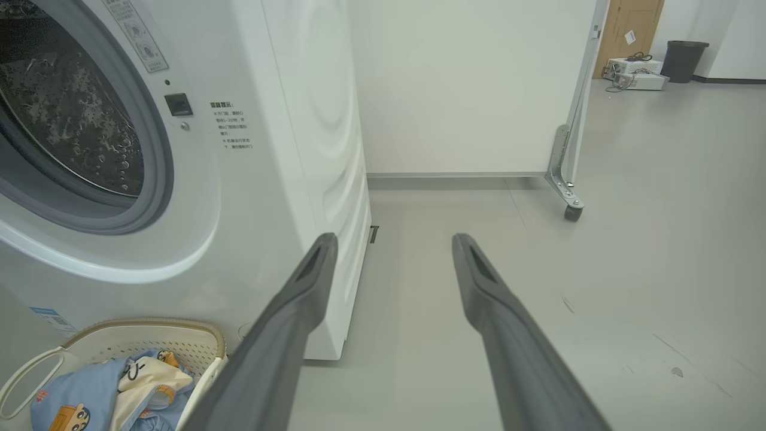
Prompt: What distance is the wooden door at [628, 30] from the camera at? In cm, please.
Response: Approximately 215.3 centimetres

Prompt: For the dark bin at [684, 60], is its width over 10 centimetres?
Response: Yes

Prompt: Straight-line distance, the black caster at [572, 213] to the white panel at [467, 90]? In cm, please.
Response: Approximately 45.8 centimetres

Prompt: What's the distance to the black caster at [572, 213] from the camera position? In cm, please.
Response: Approximately 83.6 centimetres

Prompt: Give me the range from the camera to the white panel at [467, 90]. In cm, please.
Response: Approximately 81.2 centimetres

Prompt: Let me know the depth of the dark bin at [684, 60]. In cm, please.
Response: Approximately 199.3 centimetres

